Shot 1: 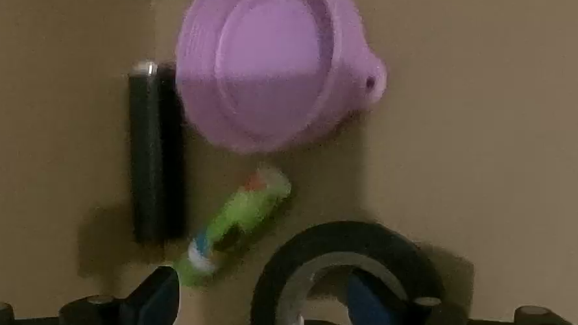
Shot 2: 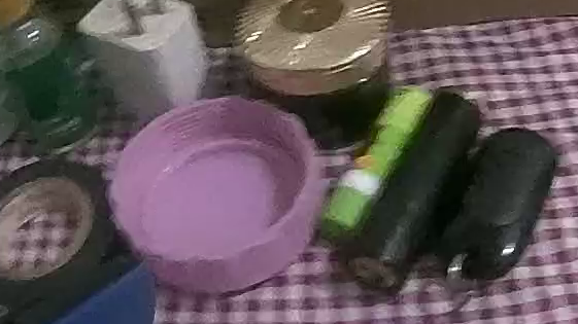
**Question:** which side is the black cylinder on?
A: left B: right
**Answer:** B

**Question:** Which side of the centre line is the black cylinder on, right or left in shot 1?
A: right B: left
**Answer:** B

